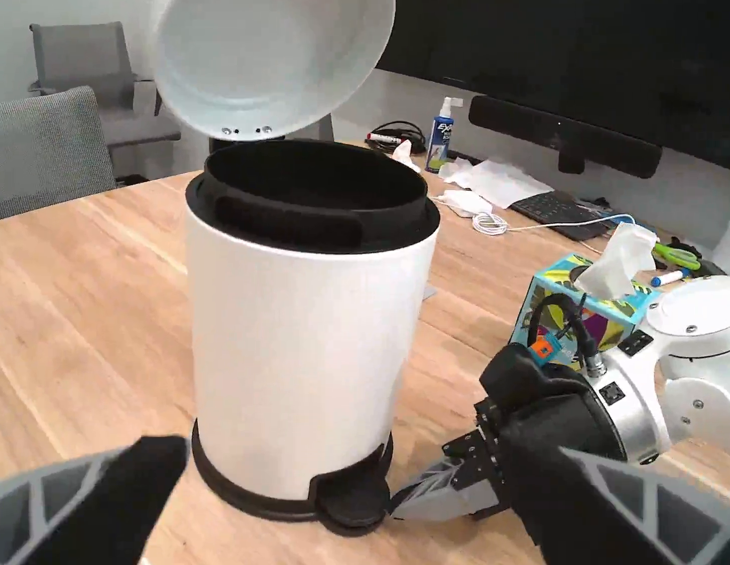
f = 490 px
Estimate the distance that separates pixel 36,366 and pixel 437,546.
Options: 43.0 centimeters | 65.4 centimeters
43.0 centimeters

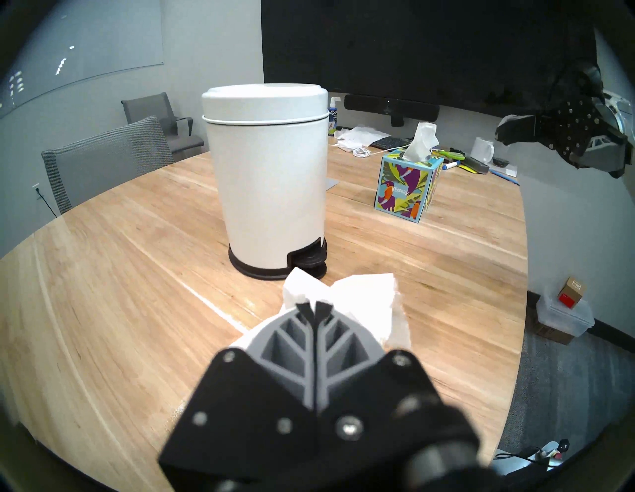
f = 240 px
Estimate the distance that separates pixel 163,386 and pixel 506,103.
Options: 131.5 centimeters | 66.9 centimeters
131.5 centimeters

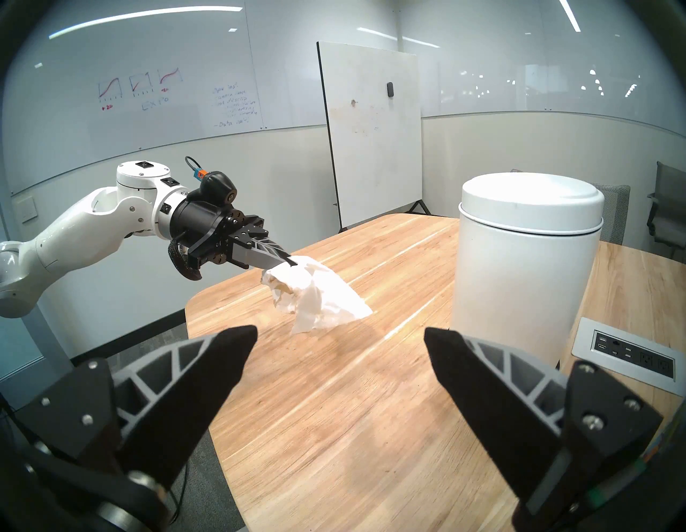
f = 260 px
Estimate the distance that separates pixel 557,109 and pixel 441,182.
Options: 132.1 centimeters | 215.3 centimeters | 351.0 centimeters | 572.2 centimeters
132.1 centimeters

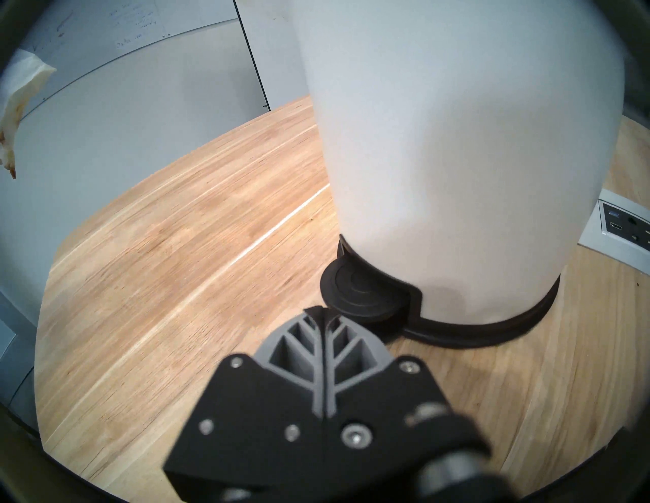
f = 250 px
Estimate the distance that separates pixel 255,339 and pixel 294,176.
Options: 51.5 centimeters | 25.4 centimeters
25.4 centimeters

